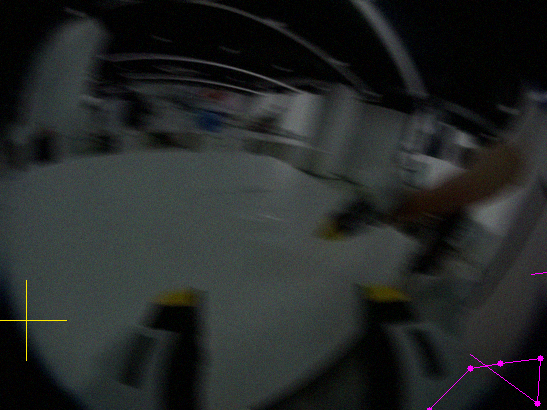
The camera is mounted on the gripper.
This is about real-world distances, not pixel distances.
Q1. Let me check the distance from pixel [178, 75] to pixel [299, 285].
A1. about 282.0 in

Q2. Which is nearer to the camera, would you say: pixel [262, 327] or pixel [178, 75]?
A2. pixel [262, 327]

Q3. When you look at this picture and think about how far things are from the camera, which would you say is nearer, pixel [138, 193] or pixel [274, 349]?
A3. pixel [274, 349]

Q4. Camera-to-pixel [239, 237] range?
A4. about 16.1 in

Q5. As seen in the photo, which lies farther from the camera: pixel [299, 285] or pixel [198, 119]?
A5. pixel [198, 119]

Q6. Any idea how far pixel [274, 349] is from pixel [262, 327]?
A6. about 1.6 in

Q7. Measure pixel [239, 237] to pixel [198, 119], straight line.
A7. about 99.3 in

